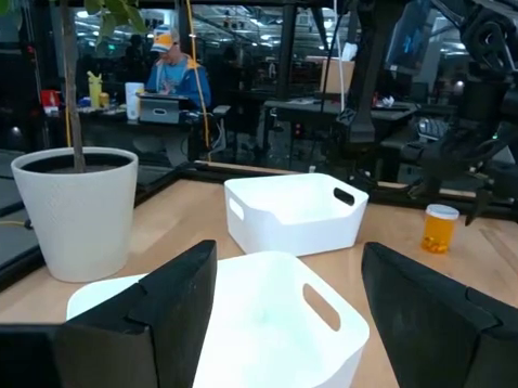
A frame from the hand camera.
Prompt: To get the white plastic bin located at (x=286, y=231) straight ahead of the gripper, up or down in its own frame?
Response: down

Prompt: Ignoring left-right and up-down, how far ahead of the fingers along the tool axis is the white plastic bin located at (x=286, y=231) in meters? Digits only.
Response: 0.325

